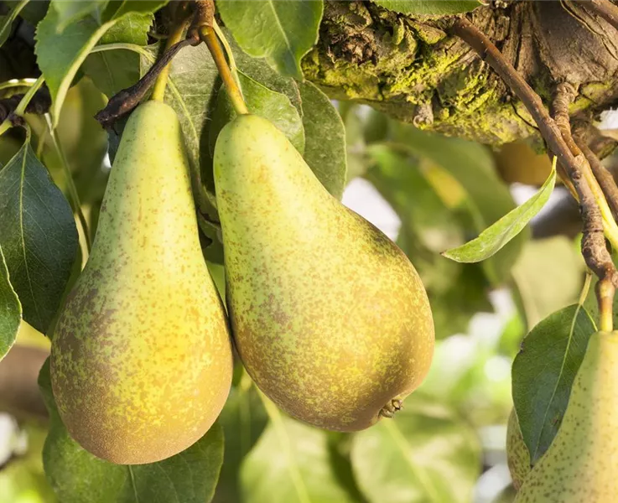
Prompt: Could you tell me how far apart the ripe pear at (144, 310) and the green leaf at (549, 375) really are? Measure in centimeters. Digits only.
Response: 14.5

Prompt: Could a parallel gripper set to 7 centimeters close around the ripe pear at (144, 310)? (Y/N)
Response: Y

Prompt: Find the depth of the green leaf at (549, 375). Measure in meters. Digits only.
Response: 0.427

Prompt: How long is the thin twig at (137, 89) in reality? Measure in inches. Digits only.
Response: 1.7

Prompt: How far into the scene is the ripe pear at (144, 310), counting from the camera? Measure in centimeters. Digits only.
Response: 39.6

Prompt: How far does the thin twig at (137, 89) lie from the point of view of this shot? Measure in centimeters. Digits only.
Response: 41.5

